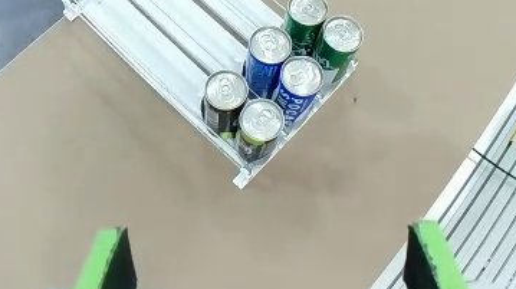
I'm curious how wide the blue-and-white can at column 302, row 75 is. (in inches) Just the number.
1.7
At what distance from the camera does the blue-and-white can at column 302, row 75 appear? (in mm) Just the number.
602
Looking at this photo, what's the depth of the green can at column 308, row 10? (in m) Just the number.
0.641
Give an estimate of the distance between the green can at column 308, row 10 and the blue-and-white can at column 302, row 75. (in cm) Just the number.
9.0
